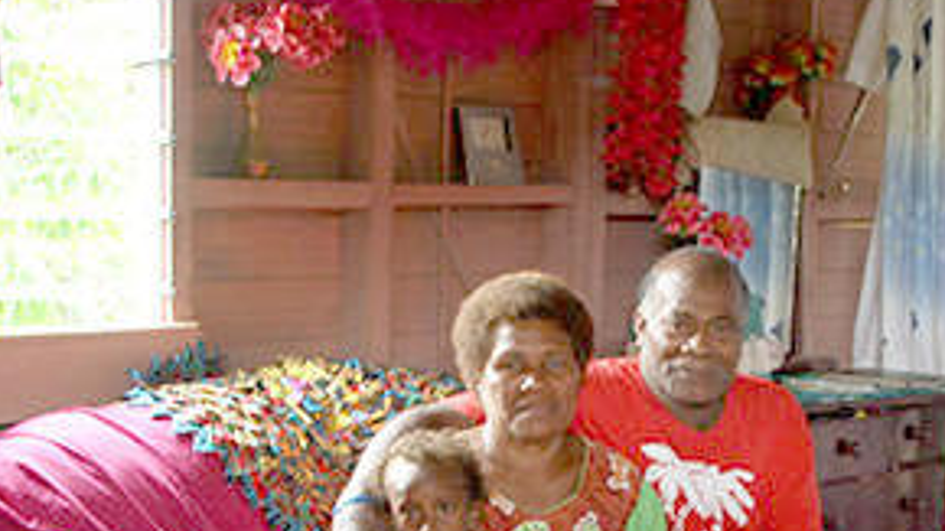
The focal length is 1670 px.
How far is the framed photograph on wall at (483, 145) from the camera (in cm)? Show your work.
Edge pixels: (487, 105), (487, 186)
True size ≈ 21.7 cm
Size in pixels = 186 − 105 = 81 px
Depth = focal length × true size / size in pixels = 1670 × 21.7 / 81 = 447.4 cm
